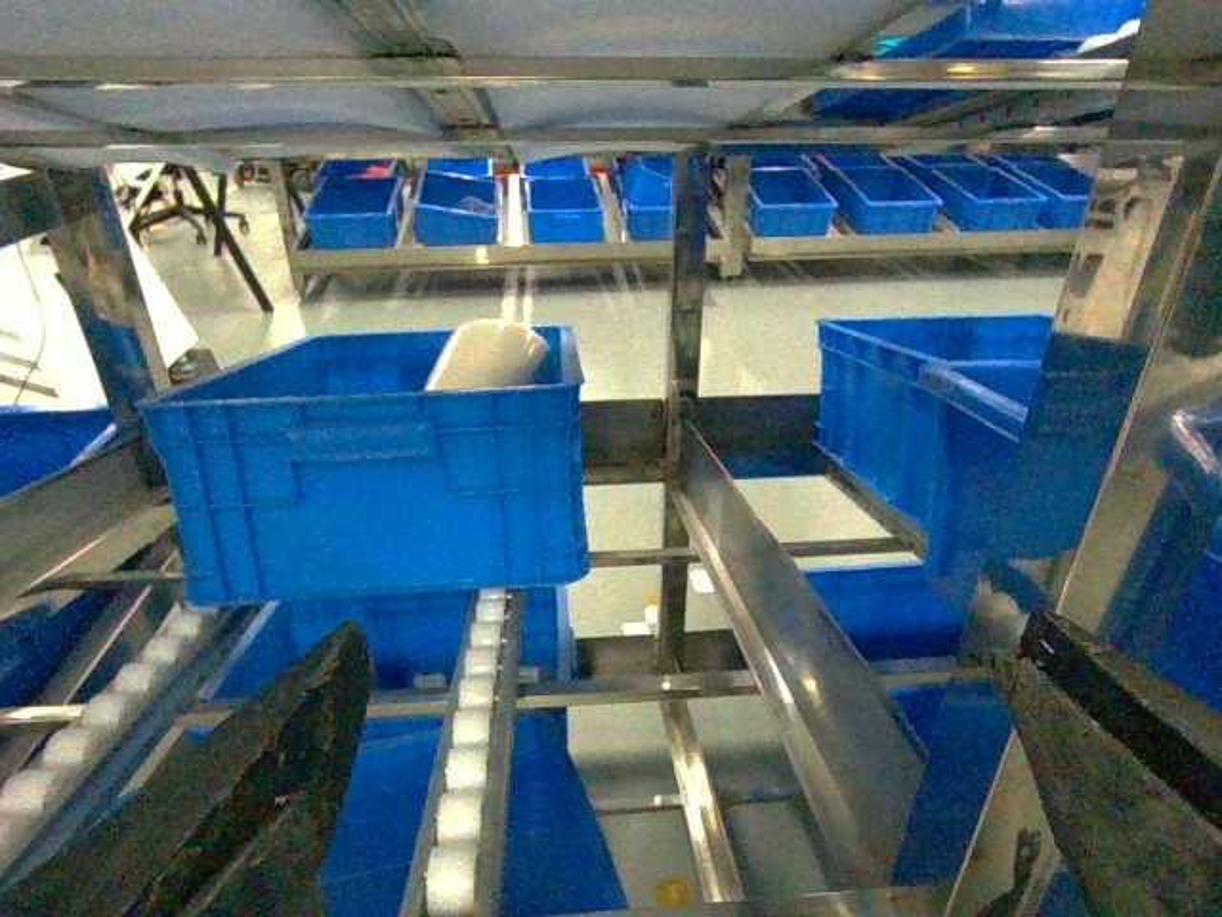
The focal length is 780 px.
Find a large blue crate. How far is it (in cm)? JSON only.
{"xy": [329, 478], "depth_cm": 56.2}
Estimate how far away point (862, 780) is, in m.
0.411
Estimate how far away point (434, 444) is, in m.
0.561
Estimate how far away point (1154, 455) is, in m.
0.203
